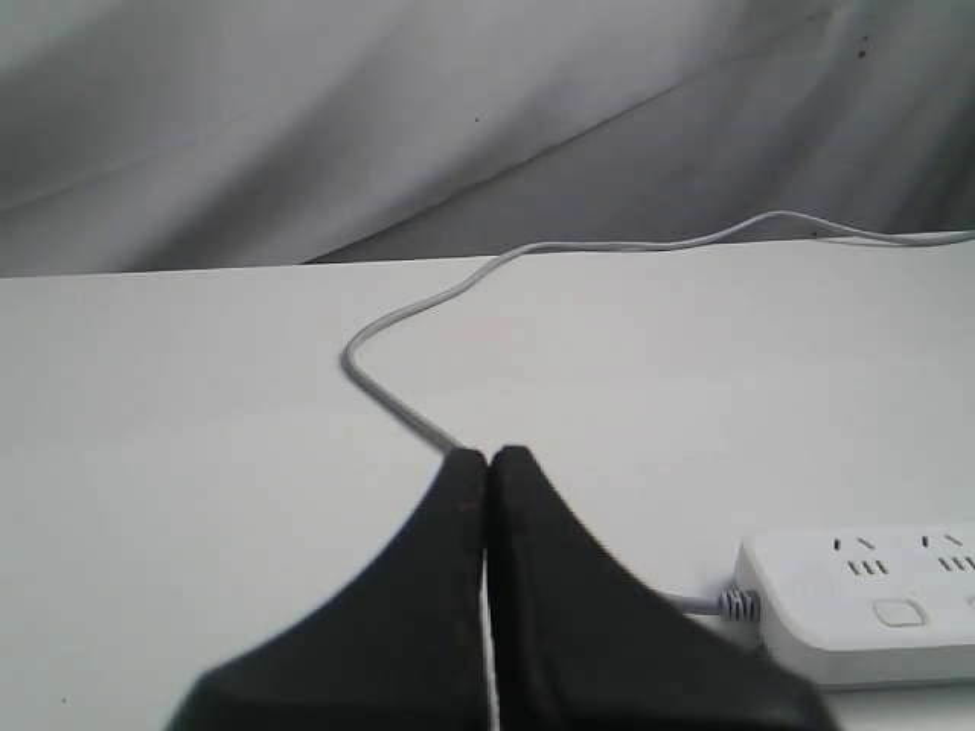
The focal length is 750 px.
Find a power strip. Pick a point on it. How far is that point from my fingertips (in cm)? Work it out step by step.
Where the fingertips would meet: pixel (495, 531), depth ≈ 12.0 cm
Power strip: pixel (863, 603), depth ≈ 30.2 cm
Ahead = object depth - fingertip depth = 30.2 - 12.0 = 18.2 cm
Right of the fingertips ≈ 14.9 cm
Down from the fingertips ≈ 7.7 cm
Straight-line distance = sqrt(ahead^2 + right^2 + down^2) = sqrt(18.2^2 + 14.9^2 + 7.7^2) = 24.7 cm
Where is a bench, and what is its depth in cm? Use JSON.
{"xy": [185, 459], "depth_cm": 44.0}
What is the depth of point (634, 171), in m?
0.979
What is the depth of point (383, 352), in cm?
54.9
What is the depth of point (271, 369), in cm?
52.7
